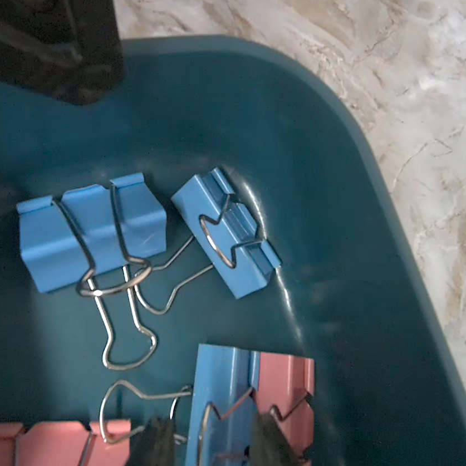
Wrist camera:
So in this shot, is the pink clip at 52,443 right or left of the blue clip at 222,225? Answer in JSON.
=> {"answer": "left"}
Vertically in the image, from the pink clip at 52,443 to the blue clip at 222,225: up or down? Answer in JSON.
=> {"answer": "up"}
